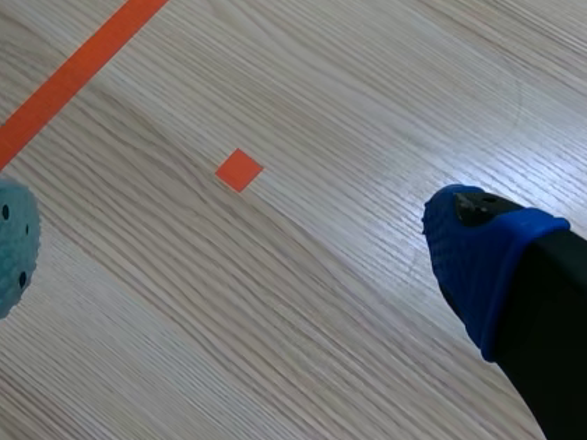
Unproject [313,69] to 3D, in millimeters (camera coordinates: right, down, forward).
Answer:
(12, -91, 324)

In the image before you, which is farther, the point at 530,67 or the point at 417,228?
the point at 530,67

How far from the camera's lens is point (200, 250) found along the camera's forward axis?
29.4 cm

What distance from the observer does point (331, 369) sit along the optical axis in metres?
0.279

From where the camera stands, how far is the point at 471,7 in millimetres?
339

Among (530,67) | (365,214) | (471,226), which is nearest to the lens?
(471,226)

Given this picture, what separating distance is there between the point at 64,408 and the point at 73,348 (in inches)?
1.13

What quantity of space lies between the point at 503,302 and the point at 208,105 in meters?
0.250

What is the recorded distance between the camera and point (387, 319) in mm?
287

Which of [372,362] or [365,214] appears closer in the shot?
[372,362]

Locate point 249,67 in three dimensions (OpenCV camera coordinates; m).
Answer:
(-0.026, -0.091, 0.323)

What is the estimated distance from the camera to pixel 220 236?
296 mm

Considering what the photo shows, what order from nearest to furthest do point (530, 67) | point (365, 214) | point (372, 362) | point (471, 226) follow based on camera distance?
1. point (471, 226)
2. point (372, 362)
3. point (365, 214)
4. point (530, 67)

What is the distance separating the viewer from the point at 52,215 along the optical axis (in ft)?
0.972

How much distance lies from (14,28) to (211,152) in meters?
0.150

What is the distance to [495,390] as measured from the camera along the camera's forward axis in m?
0.278

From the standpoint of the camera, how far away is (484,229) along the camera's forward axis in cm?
9.6

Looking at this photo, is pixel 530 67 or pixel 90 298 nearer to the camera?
pixel 90 298

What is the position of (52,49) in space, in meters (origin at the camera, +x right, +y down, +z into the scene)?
(-0.147, -0.104, 0.323)

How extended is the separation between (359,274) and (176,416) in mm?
116

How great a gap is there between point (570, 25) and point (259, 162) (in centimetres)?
21.5

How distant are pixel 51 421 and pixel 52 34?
0.729 feet

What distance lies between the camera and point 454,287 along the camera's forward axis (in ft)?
0.355
